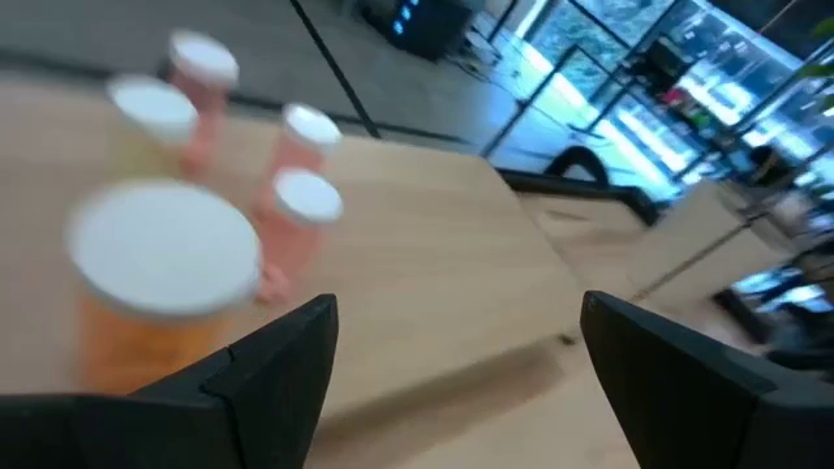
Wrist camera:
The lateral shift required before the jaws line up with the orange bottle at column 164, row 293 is 3 in to the left.
